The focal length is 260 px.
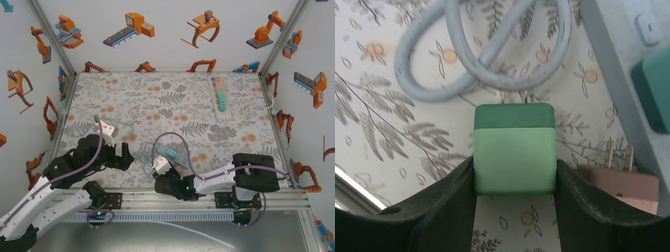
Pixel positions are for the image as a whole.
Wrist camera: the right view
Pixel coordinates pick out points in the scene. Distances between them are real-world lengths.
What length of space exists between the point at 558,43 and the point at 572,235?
0.09 m

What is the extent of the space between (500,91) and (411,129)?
0.184 feet

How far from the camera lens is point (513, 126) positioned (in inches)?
5.07

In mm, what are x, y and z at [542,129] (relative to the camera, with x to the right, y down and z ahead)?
(20, 2, 128)

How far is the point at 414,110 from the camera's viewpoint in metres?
0.16

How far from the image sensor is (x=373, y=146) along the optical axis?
15.2cm

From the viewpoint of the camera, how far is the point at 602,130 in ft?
0.53

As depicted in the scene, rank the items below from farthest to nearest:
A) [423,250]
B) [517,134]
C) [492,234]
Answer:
[492,234]
[517,134]
[423,250]

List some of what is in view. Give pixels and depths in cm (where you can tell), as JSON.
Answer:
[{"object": "strip", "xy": [625, 46], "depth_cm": 14.0}, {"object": "pink plug", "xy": [631, 184], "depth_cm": 13.4}, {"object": "green plug", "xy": [514, 149], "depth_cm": 12.7}, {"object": "looped cable", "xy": [484, 46]}]

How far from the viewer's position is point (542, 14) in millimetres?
168

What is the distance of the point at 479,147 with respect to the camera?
12.9cm

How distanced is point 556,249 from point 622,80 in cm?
10.5

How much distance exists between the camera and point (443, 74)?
6.27 inches

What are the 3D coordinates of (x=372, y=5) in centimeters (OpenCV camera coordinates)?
(-7.7, -7.1, 16.1)

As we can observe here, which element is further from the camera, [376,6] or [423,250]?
[376,6]

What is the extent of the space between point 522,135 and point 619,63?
6.7 centimetres

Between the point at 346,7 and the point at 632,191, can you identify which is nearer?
the point at 632,191

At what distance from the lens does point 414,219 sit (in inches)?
2.52
